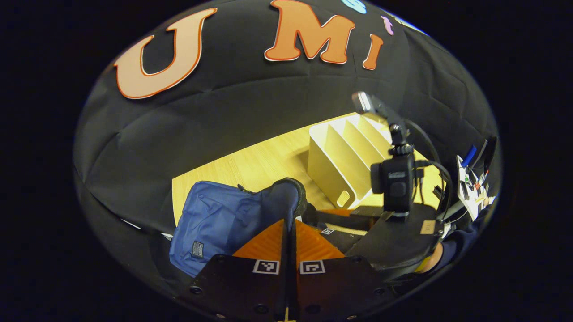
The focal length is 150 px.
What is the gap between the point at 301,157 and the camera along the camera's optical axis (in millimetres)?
570

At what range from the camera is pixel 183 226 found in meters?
0.260

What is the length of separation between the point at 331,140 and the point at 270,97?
0.871 ft

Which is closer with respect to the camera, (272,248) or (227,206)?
(272,248)

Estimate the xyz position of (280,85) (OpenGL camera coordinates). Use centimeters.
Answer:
(-1.8, 30.5, -41.8)

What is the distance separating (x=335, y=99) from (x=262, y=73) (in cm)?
41.7

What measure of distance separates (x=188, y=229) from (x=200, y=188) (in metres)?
0.139

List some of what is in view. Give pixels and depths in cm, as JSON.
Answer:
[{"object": "blue bag", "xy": [215, 223], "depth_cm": 28.8}]

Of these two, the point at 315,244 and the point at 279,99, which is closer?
the point at 315,244

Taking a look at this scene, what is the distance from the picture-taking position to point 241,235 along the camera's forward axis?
275mm

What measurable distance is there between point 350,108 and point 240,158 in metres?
0.707

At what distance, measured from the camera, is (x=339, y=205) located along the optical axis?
1.285 feet

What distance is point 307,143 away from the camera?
2.047ft

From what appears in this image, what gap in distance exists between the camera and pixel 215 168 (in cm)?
53.5

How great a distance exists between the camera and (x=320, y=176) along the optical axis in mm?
434

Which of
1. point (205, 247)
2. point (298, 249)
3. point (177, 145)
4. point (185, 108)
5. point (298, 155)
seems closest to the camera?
point (298, 249)

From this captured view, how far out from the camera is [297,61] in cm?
35.1

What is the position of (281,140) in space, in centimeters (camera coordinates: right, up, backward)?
(-1.6, 12.4, -63.9)
